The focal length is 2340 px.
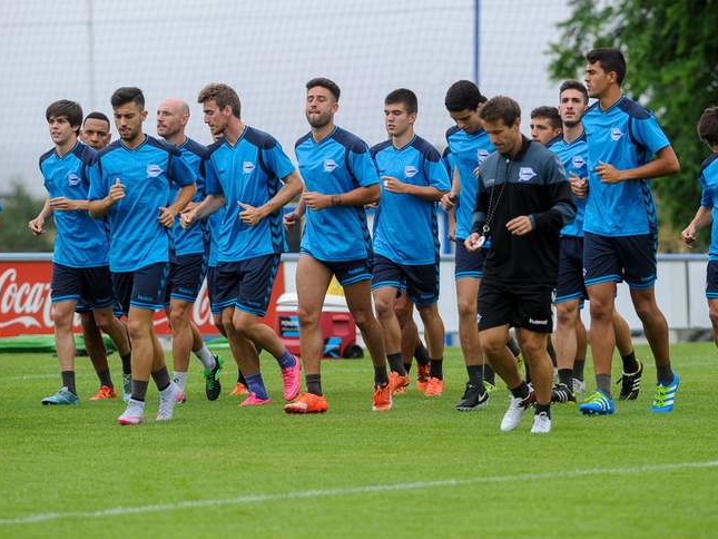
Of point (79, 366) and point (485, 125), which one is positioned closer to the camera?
point (485, 125)

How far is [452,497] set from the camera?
35.5 ft

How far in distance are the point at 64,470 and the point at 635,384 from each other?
777 cm

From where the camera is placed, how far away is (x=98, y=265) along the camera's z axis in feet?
67.1

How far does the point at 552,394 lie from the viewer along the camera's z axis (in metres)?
18.8

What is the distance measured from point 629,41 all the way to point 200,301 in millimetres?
28817

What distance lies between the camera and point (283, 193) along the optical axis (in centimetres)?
1787

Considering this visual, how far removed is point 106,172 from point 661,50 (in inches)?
1785

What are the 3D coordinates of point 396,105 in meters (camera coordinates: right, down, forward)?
(0.32, -1.40, 19.92)

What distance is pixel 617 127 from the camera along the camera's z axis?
17.1m

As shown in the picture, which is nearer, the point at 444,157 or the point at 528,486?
the point at 528,486

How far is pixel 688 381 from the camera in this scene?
23707mm

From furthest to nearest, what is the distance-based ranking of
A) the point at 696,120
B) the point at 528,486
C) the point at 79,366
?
1. the point at 696,120
2. the point at 79,366
3. the point at 528,486

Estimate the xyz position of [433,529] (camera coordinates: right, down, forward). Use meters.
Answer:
(0.30, 1.06, 9.52)

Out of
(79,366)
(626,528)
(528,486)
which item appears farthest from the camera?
(79,366)

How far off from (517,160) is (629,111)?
2.26m

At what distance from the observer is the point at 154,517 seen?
1008 cm

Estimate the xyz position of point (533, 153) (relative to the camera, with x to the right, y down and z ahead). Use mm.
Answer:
(1121, -746, 14994)

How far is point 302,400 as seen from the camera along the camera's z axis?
58.0ft

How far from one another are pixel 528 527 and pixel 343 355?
910 inches

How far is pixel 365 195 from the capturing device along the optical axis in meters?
17.8

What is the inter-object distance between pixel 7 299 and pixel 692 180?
91.0ft

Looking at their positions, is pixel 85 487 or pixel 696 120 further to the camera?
pixel 696 120
